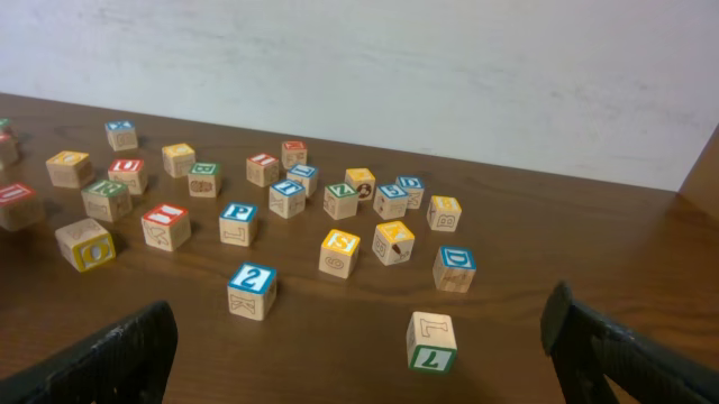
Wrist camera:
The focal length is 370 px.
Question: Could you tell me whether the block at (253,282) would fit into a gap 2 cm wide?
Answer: No

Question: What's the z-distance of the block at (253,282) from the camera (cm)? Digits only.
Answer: 28.3

